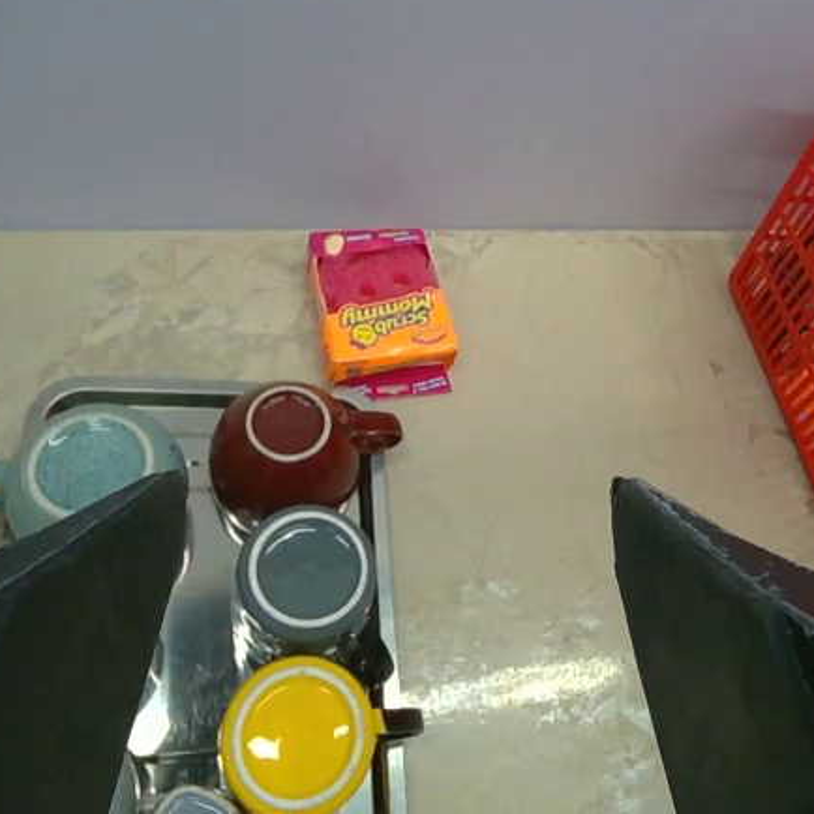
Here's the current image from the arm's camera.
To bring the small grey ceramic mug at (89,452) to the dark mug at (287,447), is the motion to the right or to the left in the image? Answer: Right
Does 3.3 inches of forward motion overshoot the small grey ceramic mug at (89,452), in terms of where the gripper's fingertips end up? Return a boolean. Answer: False
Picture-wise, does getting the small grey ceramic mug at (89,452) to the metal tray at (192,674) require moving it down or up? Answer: Down
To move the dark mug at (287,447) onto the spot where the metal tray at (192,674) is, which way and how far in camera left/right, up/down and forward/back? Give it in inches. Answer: Left: 2.4 inches; down: 5.8 inches; back: 0.3 inches
